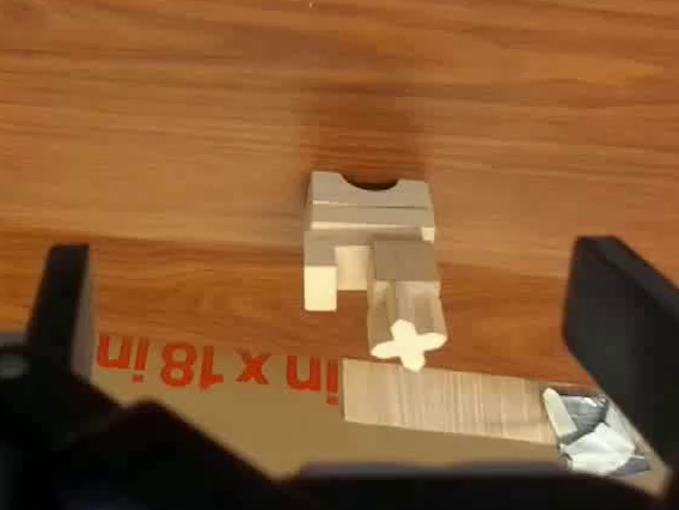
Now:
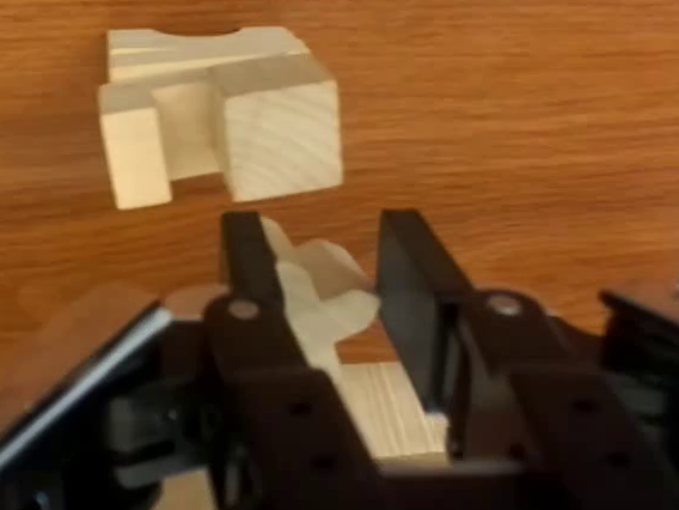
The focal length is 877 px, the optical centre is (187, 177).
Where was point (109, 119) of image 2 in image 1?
[308, 268]
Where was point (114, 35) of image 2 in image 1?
[316, 178]
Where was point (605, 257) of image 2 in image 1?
hidden
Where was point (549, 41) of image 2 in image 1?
[608, 212]
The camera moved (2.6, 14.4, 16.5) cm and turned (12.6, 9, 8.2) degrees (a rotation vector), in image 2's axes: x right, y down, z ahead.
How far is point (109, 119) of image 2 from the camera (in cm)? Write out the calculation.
Same point in image 1: (308, 268)
Lens distortion: small
Corrected for the turn = (308, 268) rotated by (-12.6, -9, -8.2) degrees = (198, 459)
Disparity in y = 459 - 119 = 340 px
Pixels from centre = 459 - 177 = 282 px
Depth = (focal length * move down - pixels from centre * move ahead) / disparity = (877 * 14.4 - 282 * 16.5) / 340 = (12628.8 - 4653) / 340 = 7975.8 / 340 = 23.5 cm
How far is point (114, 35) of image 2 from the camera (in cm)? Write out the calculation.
Same point in image 1: (316, 178)
Lens distortion: small
Corrected for the turn = (316, 178) rotated by (-12.6, -9, -8.2) degrees = (191, 364)
Disparity in y = 364 - 35 = 329 px
Pixels from centre = 364 - 177 = 187 px
Depth = (focal length * move down - pixels from centre * move ahead) / disparity = (877 * 14.4 - 187 * 16.5) / 329 = (12628.8 - 3085.5) / 329 = 9543.3 / 329 = 29.0 cm
